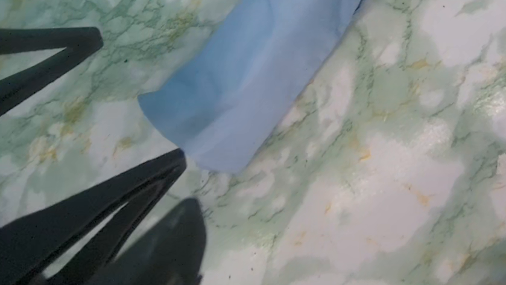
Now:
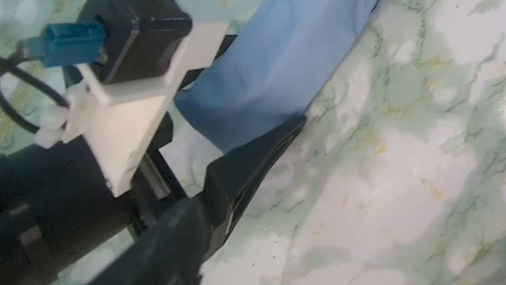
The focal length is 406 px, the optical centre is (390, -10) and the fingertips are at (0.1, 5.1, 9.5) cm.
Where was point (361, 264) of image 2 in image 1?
[344, 274]
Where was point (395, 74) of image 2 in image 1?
[379, 77]
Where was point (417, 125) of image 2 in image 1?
[403, 129]
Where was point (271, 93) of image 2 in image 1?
[248, 98]
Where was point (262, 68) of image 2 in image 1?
[237, 71]
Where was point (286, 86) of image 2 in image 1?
[264, 89]
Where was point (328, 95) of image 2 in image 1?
[310, 99]
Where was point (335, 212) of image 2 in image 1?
[316, 221]
